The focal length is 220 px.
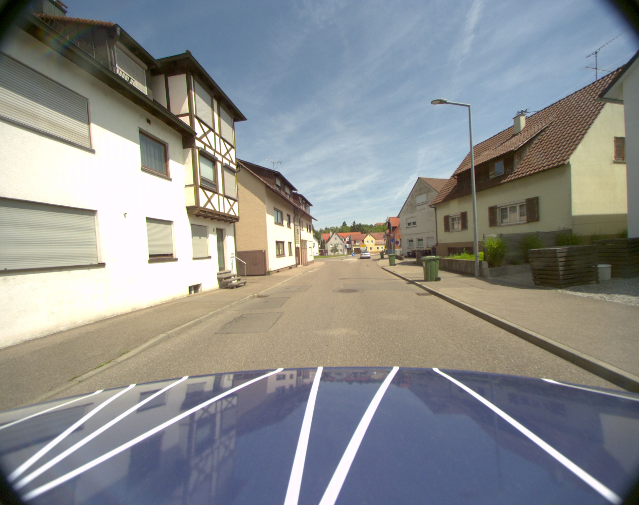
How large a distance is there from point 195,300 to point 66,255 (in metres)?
3.98

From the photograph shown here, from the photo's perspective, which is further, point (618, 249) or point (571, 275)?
point (618, 249)

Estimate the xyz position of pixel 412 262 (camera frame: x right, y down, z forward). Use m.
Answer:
(9.23, 0.79, 22.69)

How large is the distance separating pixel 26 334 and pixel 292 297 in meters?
6.35

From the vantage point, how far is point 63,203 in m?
5.12

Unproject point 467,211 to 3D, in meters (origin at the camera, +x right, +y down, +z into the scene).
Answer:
(10.81, -3.17, 16.56)

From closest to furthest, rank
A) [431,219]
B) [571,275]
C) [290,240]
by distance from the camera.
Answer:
1. [571,275]
2. [290,240]
3. [431,219]

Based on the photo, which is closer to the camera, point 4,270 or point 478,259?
point 4,270

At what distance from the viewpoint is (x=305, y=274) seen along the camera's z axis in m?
18.3

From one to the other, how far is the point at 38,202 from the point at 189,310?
161 inches

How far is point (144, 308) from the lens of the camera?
22.7 ft

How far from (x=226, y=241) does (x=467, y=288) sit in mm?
10885

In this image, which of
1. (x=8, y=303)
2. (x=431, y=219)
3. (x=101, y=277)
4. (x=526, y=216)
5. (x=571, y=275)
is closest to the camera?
(x=8, y=303)

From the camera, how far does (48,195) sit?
487 cm

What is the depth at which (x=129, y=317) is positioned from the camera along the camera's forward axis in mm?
6429

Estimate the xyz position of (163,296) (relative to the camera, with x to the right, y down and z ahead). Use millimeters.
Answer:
(-5339, 1394, 7635)

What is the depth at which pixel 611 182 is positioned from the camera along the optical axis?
11.2 meters

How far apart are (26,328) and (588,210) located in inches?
796

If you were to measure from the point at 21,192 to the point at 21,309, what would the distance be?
2.31 metres

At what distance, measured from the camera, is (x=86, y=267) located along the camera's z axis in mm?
5576

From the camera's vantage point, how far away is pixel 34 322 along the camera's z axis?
4.56m

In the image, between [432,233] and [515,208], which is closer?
[515,208]

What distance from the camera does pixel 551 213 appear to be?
37.8 ft
